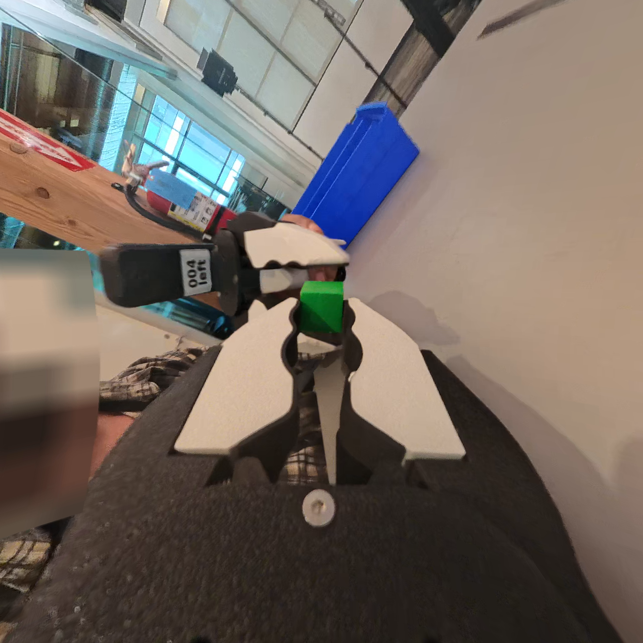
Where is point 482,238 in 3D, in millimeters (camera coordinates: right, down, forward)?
(172, -89, 290)

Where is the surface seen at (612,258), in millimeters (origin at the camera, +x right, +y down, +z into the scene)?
(203, -44, 188)

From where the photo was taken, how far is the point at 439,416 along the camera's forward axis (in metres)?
0.071

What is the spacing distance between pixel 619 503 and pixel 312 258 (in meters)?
0.208

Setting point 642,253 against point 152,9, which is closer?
point 642,253

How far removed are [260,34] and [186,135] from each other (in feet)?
5.590

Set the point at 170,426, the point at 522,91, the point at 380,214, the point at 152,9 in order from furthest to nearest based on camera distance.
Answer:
the point at 152,9 > the point at 380,214 > the point at 522,91 > the point at 170,426

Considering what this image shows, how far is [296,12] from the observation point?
364.7 cm

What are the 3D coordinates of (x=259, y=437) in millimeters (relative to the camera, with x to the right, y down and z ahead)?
(-15, 28, 65)

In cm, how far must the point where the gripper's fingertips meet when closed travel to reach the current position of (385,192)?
45.5

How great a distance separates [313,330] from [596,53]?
411 mm

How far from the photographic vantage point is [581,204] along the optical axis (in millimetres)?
220

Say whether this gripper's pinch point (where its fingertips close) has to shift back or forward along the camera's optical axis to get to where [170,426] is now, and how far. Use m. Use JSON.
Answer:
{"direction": "back", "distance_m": 0.077}

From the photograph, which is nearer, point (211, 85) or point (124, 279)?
point (124, 279)

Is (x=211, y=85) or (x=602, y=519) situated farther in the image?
(x=211, y=85)

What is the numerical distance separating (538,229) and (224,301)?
288mm

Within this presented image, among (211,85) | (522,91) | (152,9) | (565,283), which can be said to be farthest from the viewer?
(152,9)

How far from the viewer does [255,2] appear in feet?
11.661

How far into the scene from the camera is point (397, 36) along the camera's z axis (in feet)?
12.655

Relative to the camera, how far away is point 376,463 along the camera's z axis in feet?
0.229

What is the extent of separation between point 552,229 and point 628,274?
0.236 feet

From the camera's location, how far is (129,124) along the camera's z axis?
147.63 inches

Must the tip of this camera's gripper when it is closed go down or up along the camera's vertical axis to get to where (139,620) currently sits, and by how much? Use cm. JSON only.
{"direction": "down", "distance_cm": 5.1}

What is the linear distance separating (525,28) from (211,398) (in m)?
0.620

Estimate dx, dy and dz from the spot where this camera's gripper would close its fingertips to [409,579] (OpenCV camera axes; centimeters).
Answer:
(1.3, 4.9, -10.2)

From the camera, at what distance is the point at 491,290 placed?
255 millimetres

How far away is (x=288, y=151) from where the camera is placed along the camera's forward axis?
428.8 centimetres
